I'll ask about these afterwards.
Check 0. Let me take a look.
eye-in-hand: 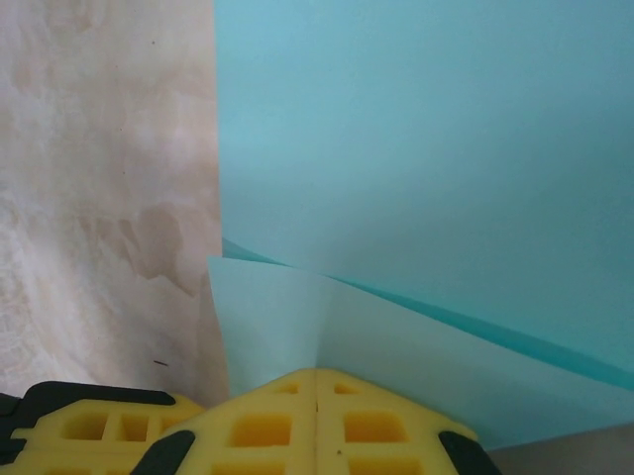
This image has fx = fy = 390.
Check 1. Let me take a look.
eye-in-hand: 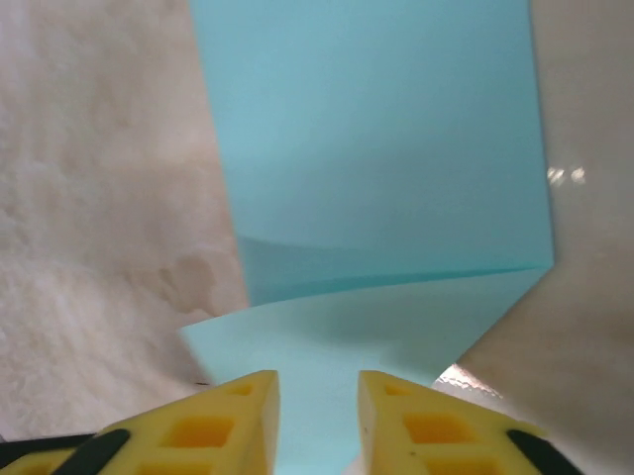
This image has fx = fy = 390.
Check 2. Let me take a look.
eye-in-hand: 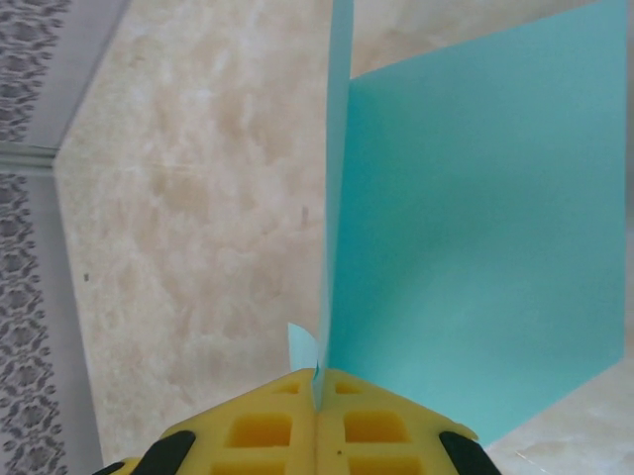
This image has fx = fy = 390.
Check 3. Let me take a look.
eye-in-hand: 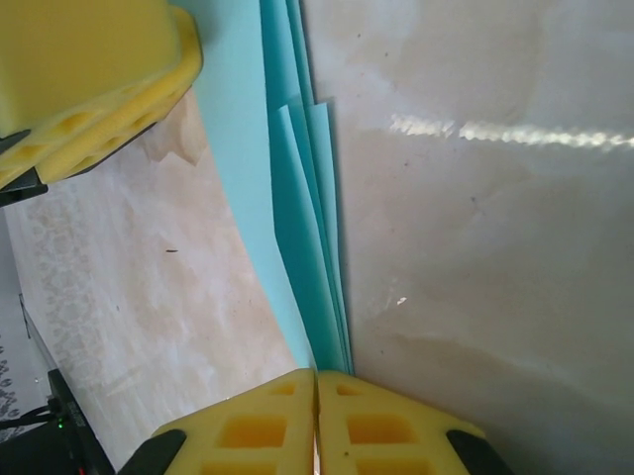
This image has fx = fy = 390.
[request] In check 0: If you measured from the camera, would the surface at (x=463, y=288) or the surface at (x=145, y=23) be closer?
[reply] the surface at (x=463, y=288)
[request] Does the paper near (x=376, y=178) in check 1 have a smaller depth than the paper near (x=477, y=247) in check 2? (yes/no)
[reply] yes
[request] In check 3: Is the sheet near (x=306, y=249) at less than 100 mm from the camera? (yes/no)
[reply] yes
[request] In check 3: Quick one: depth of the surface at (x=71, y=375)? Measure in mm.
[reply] 362 mm
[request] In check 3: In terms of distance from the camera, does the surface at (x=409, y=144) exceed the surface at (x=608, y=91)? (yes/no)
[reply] yes
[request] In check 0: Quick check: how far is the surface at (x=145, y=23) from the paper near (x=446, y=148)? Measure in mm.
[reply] 94 mm
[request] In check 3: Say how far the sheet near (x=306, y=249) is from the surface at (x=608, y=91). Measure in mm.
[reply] 58 mm
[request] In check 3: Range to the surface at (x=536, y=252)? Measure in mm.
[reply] 55 mm
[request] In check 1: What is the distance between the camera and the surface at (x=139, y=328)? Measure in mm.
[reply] 198 mm
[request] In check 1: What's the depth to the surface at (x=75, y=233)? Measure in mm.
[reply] 223 mm
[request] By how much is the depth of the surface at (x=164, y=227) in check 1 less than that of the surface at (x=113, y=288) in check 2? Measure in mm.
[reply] 315 mm
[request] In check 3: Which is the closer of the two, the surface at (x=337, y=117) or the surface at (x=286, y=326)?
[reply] the surface at (x=337, y=117)
